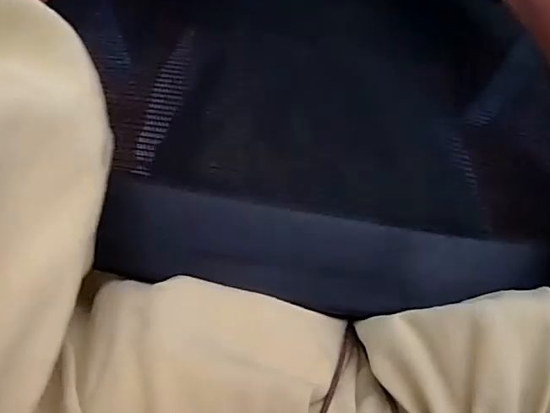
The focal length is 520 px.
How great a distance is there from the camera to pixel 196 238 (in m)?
0.187

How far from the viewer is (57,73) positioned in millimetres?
147

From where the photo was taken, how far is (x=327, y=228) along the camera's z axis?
19.1 centimetres

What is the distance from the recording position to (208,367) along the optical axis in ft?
0.471
